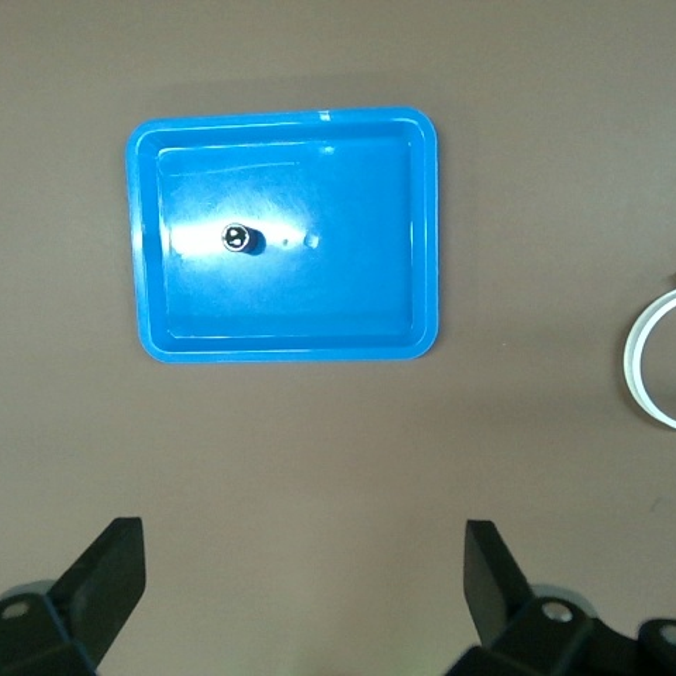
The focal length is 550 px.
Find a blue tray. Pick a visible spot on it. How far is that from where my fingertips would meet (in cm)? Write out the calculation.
Where the fingertips would meet: pixel (303, 550), depth ≈ 16.4 cm
Blue tray: pixel (285, 226), depth ≈ 61.3 cm
Ahead = object depth − fingertip depth = 61.3 − 16.4 = 44.9 cm
Right of the fingertips ≈ -4.9 cm
Down from the fingertips ≈ -19.5 cm
Total distance = √(ahead² + right² + down²) = √(44.9² + (-4.9)² + (-19.5)²) = 49.2 cm
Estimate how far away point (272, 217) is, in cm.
61.3
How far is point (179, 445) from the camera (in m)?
0.66
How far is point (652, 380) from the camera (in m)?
0.61
